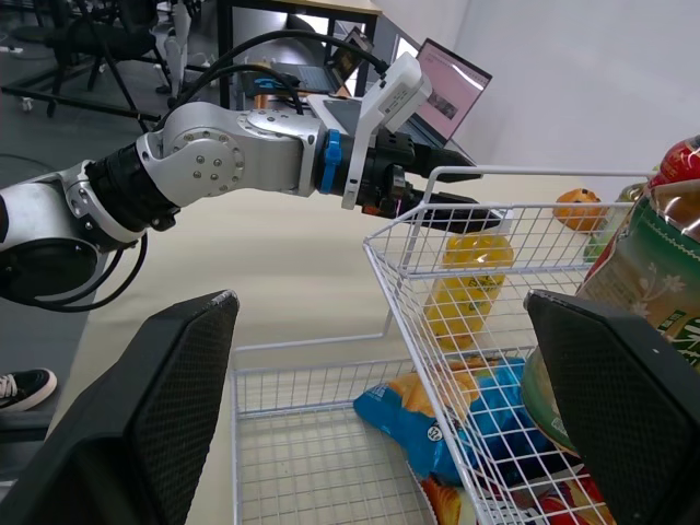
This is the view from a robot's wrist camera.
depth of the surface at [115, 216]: 32 centimeters
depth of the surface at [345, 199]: 33 centimeters
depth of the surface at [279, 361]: 39 centimeters
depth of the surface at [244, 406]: 35 centimeters
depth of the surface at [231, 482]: 30 centimeters
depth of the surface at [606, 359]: 7 centimeters
